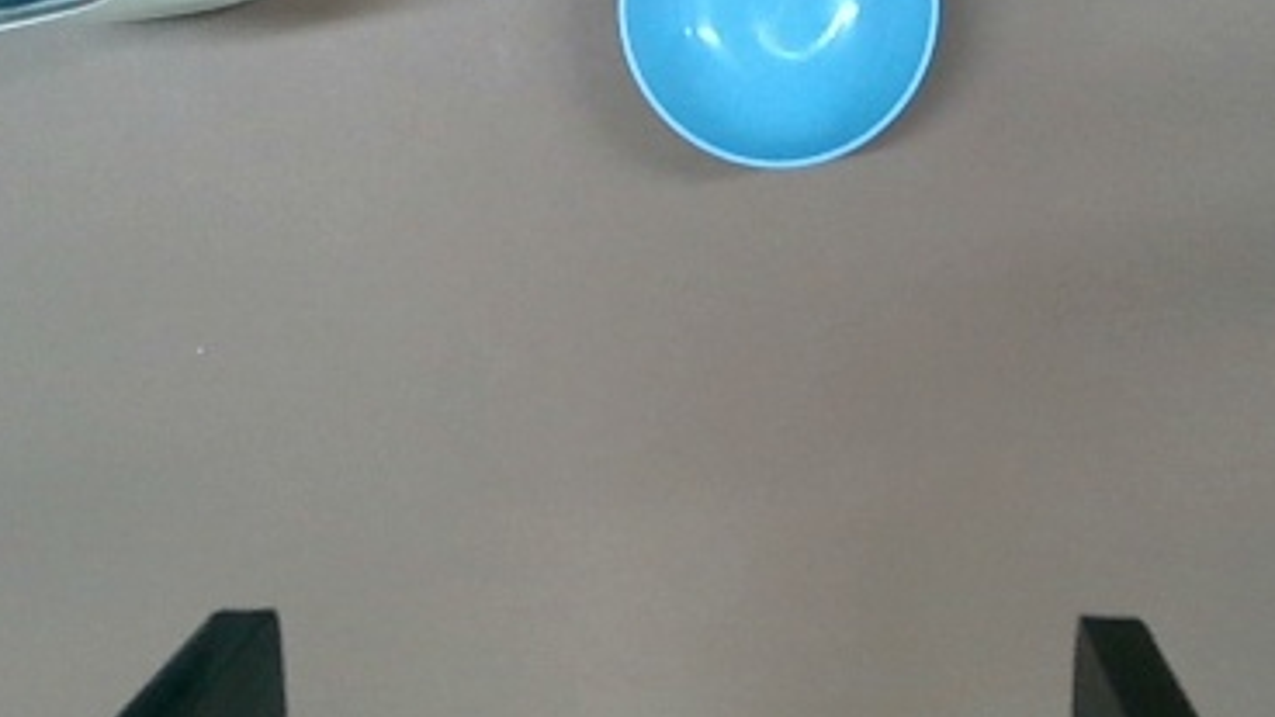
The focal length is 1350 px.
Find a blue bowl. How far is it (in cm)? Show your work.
Position in the image: (784, 8)
Opposite edges: (618, 8), (940, 8)
Size in pixels = 940 - 618 = 322 px
True size ≈ 14.2 cm
Depth = focal length · true size / size in pixels = 1350 · 14.2 / 322 = 59.5 cm
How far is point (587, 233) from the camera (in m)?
0.64
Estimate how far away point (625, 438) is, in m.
0.66
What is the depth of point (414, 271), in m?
0.64
